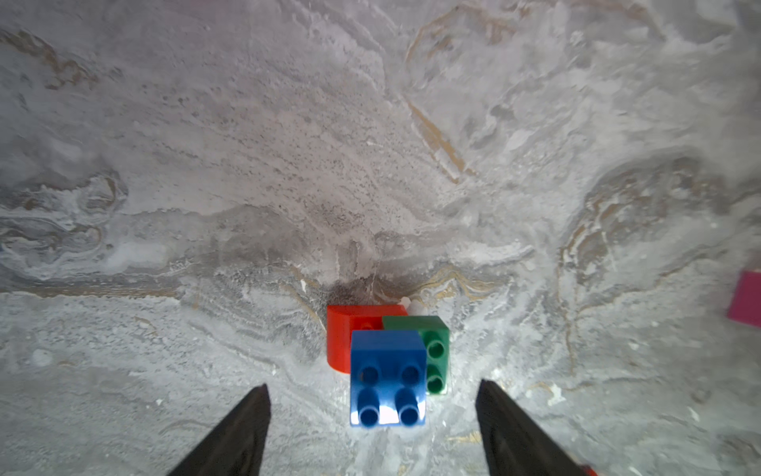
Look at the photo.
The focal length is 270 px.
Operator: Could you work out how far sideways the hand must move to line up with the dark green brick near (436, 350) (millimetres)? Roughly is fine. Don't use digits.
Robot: Thirty millimetres to the right.
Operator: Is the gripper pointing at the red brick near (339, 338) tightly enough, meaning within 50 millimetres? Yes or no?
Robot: Yes.
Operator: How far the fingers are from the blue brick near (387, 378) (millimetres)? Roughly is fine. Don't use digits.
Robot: Fifteen millimetres.
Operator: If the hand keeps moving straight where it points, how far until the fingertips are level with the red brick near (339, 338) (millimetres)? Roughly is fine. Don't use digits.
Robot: Forty-five millimetres.
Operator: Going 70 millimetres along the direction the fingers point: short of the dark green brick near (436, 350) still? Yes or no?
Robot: No.
